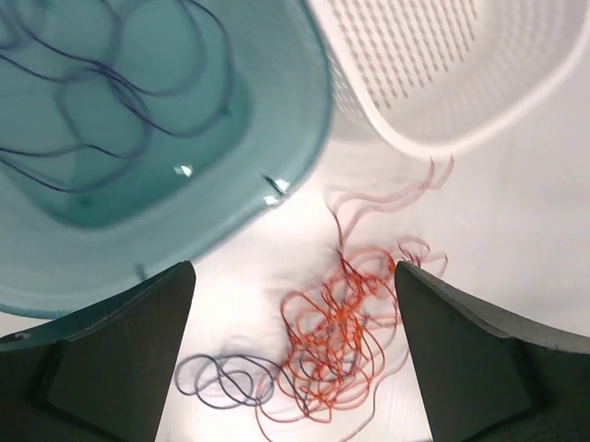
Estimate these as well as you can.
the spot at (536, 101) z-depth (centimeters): 28.8
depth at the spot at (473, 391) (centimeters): 8.2
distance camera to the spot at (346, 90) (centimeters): 24.9
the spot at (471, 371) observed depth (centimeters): 8.2
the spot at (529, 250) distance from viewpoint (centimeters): 43.6
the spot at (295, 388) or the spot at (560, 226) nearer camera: spot at (295, 388)
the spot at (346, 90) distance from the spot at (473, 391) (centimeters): 21.5
